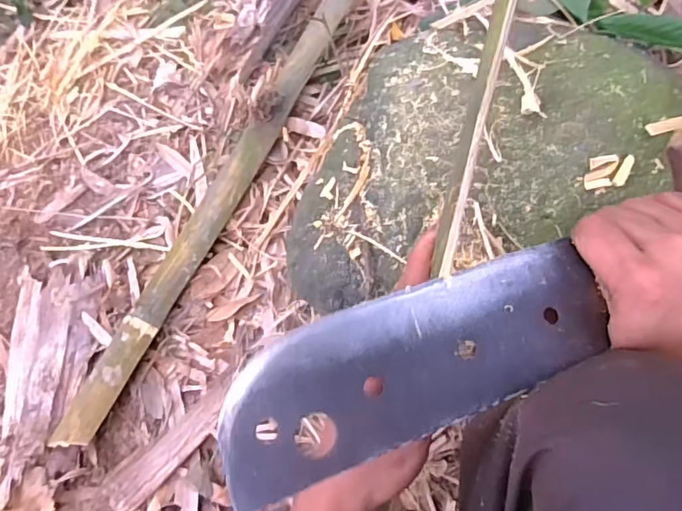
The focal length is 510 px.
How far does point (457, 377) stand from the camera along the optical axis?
257 millimetres

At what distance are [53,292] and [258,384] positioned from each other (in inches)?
35.06

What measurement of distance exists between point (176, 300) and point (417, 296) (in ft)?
2.381

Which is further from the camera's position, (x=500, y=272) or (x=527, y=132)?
(x=527, y=132)

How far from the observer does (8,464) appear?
80.6 centimetres

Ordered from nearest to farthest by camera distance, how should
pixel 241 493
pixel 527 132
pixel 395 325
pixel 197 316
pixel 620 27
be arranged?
pixel 241 493 → pixel 395 325 → pixel 527 132 → pixel 620 27 → pixel 197 316

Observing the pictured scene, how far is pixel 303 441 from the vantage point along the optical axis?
0.236 m

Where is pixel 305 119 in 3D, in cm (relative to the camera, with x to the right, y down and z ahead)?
(-7.0, -27.2, 101.5)

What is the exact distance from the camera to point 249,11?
1.162 m

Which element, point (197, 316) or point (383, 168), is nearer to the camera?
point (383, 168)

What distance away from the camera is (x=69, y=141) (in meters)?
1.219

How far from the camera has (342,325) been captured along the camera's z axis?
249mm

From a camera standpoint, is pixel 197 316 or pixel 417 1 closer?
pixel 197 316

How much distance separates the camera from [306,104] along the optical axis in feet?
3.448

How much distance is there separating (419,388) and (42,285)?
0.964m

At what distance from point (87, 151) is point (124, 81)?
0.198m

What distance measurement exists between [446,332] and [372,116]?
1.429 ft

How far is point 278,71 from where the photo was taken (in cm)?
103.5

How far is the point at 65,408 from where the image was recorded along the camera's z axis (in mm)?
873

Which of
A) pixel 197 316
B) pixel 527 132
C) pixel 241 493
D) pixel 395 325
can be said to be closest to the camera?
pixel 241 493

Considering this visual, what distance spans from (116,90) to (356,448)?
4.080 ft

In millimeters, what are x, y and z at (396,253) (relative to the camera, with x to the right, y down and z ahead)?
(65, -2, 583)

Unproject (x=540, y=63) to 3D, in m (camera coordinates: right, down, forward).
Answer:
(0.237, -0.228, 0.590)
